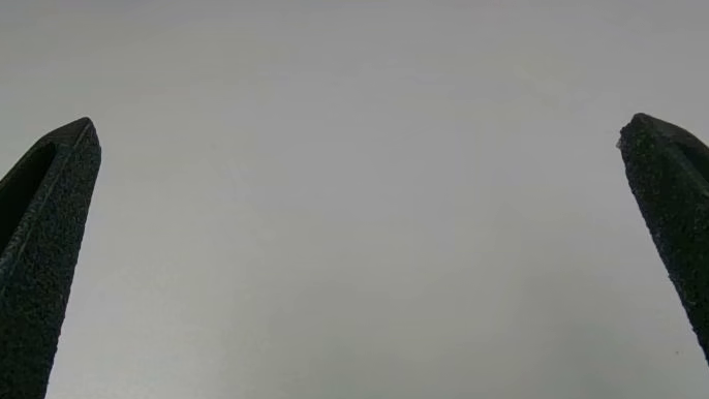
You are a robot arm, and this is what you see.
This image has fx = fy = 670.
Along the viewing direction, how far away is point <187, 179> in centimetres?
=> 30.9 centimeters
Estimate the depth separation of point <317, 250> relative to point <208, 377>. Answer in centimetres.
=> 4.2 centimeters
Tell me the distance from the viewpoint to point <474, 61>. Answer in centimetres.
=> 38.1 centimeters
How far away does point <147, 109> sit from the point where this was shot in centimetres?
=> 34.8 centimeters
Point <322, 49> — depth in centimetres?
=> 39.0 centimeters
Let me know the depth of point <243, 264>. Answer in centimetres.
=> 27.4 centimeters
